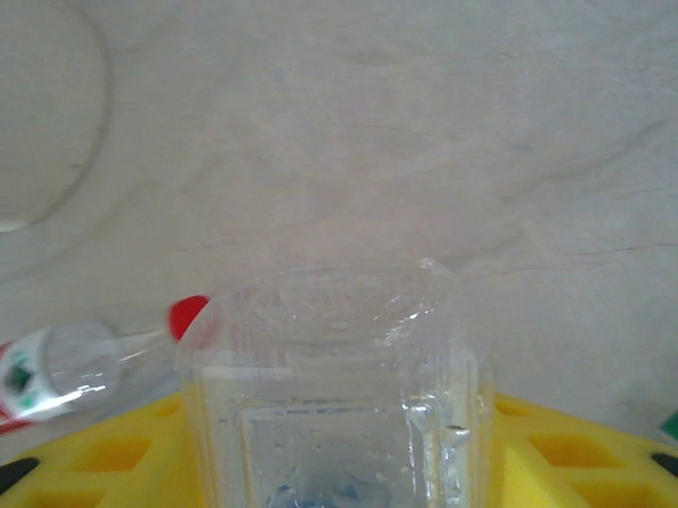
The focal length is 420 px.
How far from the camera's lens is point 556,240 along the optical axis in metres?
0.241

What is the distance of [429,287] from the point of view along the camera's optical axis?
257 millimetres

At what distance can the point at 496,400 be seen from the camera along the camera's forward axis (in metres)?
0.084

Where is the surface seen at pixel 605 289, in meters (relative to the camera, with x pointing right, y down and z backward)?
(0.152, 0.019, -0.231)

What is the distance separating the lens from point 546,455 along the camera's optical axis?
65mm

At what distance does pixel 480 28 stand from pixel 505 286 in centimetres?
16.7

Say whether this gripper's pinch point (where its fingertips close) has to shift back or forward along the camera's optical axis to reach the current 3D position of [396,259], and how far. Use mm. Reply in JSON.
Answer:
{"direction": "forward", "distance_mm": 172}

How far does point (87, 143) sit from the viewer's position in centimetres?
33.5

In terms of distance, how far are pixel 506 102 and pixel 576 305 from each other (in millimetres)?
130

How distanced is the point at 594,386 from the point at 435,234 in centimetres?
12.2

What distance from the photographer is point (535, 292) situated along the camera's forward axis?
24.1 cm

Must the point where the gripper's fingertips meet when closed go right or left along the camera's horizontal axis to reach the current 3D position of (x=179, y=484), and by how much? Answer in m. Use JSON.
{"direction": "left", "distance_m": 0.028}

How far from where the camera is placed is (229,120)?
0.311 meters

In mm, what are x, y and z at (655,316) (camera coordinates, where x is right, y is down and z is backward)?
(174, 33, -223)

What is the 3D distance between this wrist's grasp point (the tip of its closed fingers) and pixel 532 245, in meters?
0.195

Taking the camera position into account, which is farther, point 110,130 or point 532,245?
point 110,130

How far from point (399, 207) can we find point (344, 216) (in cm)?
3.7

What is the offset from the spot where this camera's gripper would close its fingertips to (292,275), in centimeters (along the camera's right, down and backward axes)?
(-2.9, -2.1, -18.9)

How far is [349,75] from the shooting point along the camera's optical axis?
28.9cm

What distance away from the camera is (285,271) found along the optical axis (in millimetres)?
285

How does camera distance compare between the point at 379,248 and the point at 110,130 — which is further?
the point at 110,130

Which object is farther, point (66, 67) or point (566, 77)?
point (66, 67)

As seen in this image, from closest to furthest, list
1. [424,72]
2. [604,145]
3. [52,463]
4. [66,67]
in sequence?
[52,463], [604,145], [424,72], [66,67]

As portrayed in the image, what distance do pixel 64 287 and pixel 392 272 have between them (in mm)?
267

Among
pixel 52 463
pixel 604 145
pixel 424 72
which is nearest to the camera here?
pixel 52 463

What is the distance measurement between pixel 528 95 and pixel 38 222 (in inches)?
15.38

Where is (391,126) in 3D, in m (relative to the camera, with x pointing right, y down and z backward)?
(0.038, -0.086, -0.276)
